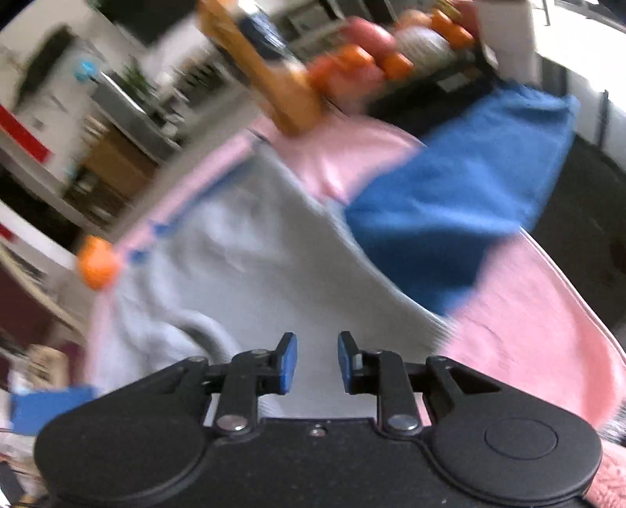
Of the point at (345, 84) and the point at (399, 252), the shallower in depth is the point at (399, 252).
The vector from the point at (393, 274) to the point at (153, 347) has a length of 274 mm.
In this image, the depth of the point at (411, 62) is roughly 292 mm.
The point at (350, 188) lies at a distance from the point at (297, 89) of about 178 mm.
The distance between the camera and the point at (297, 89) comes out to 345 mm.
